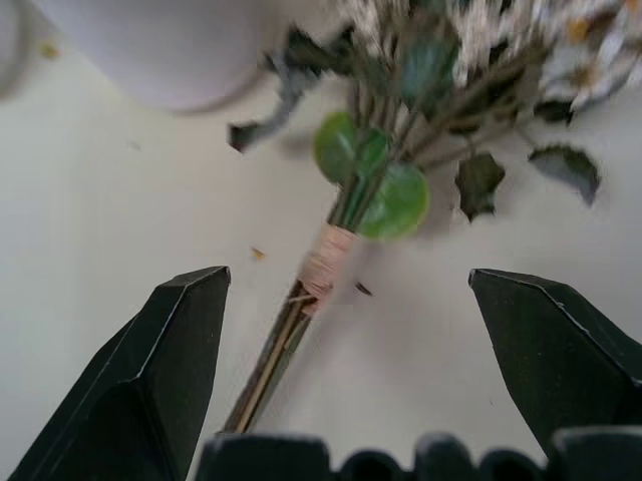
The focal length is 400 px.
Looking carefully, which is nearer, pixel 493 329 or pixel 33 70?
pixel 493 329

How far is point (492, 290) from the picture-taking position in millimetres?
94

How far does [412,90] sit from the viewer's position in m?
0.135

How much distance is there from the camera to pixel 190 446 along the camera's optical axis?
73 millimetres

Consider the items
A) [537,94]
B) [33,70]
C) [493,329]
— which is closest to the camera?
[493,329]

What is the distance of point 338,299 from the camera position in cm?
16.0

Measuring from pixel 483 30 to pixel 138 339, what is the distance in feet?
0.444

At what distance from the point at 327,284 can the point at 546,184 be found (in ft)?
0.316

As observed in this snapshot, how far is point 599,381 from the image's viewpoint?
2.44 inches

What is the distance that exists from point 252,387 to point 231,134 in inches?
3.94

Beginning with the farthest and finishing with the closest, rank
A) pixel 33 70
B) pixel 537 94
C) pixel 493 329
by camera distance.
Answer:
pixel 33 70 → pixel 537 94 → pixel 493 329

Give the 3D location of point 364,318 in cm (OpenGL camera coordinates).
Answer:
(1.9, -3.1, -15.6)

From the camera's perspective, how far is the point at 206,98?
16.9cm

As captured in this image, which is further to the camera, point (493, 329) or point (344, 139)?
point (344, 139)

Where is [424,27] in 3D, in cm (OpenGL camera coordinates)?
(3.6, 7.0, -12.9)

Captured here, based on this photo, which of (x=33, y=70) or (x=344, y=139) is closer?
(x=344, y=139)

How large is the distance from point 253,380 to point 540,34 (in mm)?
157

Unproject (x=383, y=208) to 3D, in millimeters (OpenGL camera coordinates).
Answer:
(25, 11, -145)

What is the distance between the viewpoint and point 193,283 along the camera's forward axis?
0.262 feet

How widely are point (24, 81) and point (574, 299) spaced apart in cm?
26.1

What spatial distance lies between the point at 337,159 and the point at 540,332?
0.096 m

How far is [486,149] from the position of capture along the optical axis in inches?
6.44

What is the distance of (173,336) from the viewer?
6.7 centimetres
